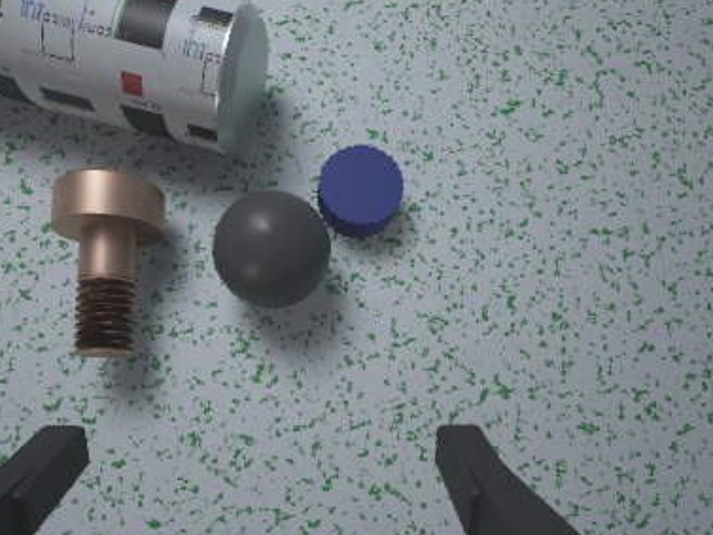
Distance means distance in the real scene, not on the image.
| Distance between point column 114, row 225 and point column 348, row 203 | 3.4 in |
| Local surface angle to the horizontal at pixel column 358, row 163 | 0° |
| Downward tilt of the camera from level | 74° |
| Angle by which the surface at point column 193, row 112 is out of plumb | 26° |
